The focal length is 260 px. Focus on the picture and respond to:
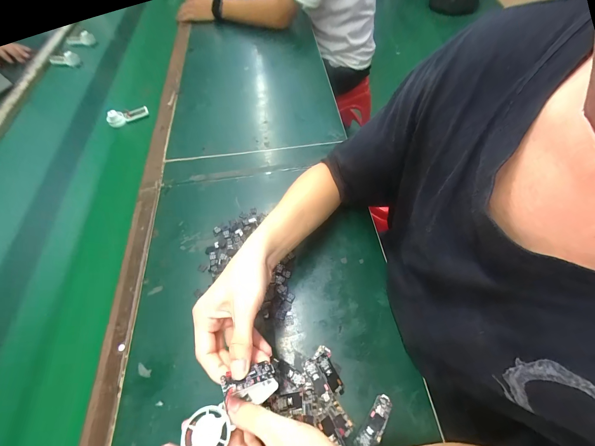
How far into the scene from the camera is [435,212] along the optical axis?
10.09 inches

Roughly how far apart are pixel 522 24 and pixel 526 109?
0.07 metres

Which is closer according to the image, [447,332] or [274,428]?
[274,428]

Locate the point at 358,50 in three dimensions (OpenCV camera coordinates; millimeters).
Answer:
(220, -619, 916)

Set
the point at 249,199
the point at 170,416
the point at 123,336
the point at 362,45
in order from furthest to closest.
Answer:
the point at 362,45 > the point at 249,199 > the point at 123,336 > the point at 170,416

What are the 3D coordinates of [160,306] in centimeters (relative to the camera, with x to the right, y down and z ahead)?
(-20.8, 12.7, 38.7)

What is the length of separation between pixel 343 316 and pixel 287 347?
91 mm

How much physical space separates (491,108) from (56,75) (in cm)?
111.9

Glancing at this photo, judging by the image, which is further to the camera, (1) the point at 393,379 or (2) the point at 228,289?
(1) the point at 393,379

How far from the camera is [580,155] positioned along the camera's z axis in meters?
0.15

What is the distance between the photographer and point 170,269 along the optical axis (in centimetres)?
42.0

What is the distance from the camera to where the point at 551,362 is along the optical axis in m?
0.17

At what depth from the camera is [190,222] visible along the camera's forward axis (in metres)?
0.46

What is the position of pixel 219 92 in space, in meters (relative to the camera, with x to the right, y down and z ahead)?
(-0.230, -0.385, 0.752)

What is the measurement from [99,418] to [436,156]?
19.91 inches

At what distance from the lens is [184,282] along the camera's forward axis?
1.334 ft

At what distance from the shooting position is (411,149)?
278mm

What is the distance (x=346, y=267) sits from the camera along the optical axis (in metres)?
0.41

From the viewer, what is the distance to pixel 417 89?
257 mm

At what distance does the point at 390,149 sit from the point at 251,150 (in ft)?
1.08

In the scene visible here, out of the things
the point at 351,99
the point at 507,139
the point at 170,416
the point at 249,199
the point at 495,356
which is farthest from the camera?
the point at 351,99

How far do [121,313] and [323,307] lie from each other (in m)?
0.30
